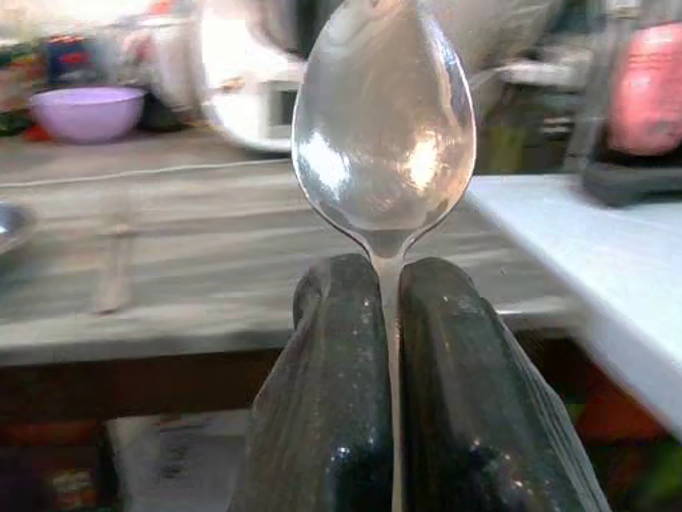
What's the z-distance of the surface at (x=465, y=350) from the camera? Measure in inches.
It's roughly 2.7in from the lens.
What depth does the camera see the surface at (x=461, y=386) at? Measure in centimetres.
Its depth is about 6.3cm.
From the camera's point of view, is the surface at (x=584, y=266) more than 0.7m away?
no
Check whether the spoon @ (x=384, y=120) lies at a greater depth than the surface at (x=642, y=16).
no
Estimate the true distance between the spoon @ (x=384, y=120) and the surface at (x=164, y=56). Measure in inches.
Just about 32.8in.
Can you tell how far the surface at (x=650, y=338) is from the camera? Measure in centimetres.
The camera is 37.3cm from the surface at (x=650, y=338).
